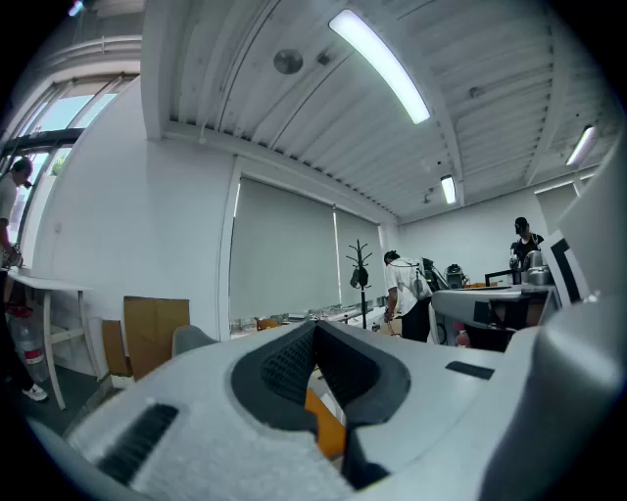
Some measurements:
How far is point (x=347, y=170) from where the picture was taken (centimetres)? 216.9 cm
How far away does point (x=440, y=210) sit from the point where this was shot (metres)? 3.014 m
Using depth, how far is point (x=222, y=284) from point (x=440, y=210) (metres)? 4.693 m
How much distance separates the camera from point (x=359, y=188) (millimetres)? 2639 mm
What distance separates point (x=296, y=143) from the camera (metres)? 1.632 m
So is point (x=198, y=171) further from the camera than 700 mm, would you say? yes
